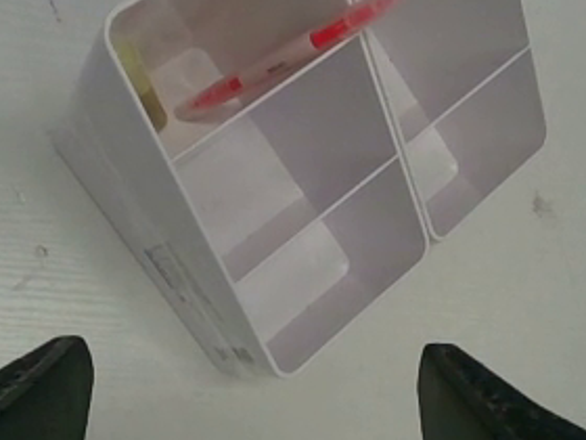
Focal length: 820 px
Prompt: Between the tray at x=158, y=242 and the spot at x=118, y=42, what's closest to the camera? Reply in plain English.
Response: Of the tray at x=158, y=242 and the spot at x=118, y=42, the lower depth value goes to the spot at x=118, y=42.

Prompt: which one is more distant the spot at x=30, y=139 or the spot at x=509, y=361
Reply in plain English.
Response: Of the spot at x=30, y=139 and the spot at x=509, y=361, the one farther from the camera is the spot at x=509, y=361.

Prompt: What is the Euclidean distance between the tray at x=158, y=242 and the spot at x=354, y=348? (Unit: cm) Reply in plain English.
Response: Taking depth into account, the tray at x=158, y=242 and the spot at x=354, y=348 are 13.6 cm apart.

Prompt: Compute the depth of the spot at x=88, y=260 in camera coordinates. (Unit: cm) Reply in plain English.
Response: The distance from the camera to the spot at x=88, y=260 is 37.3 cm.

